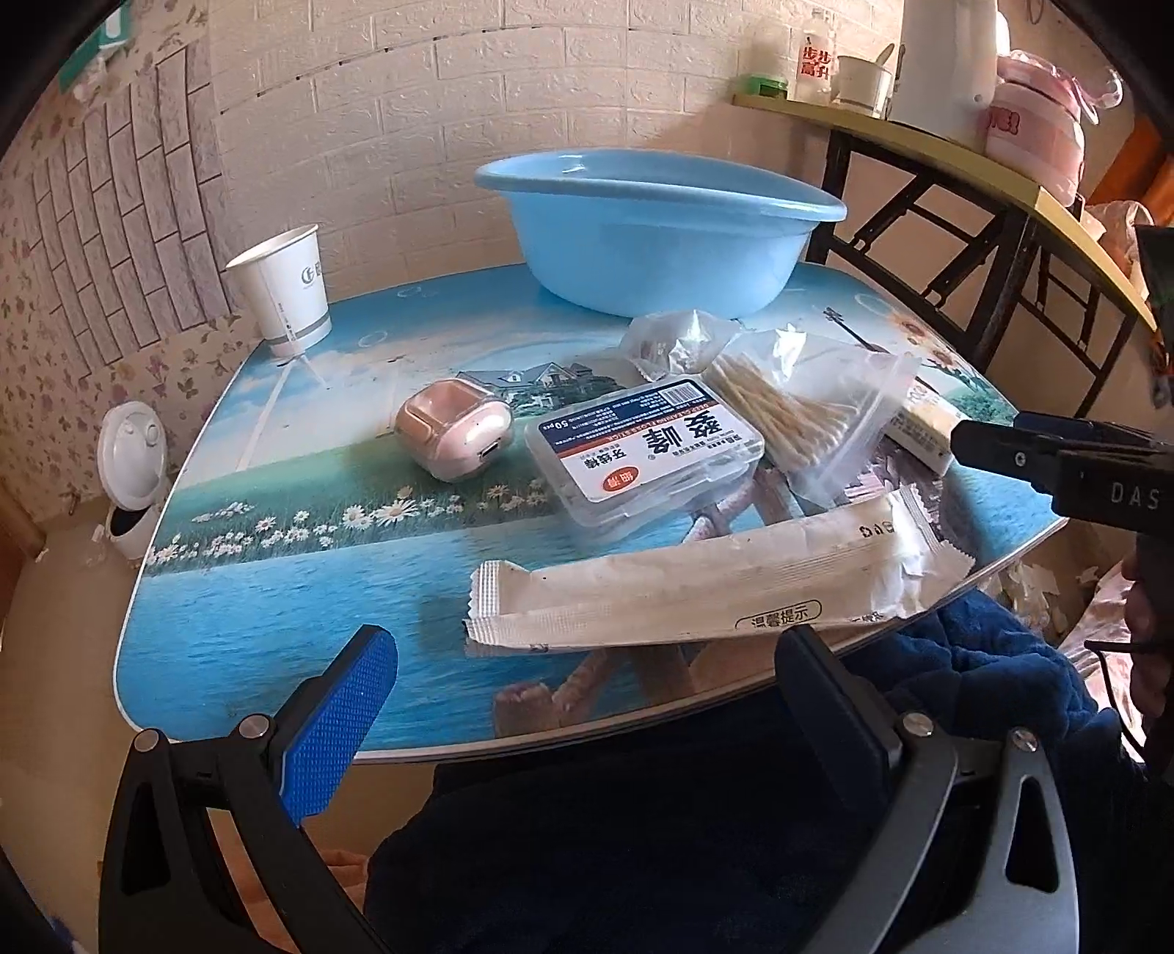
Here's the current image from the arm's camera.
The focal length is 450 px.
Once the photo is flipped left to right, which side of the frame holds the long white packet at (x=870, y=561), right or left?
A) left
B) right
A) left
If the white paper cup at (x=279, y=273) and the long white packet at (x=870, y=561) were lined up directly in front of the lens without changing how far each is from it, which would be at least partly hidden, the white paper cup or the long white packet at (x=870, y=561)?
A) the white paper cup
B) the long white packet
A) the white paper cup
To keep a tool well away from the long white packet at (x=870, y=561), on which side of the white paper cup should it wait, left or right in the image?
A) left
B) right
A) left
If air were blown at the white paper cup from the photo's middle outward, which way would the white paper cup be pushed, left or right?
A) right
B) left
B) left
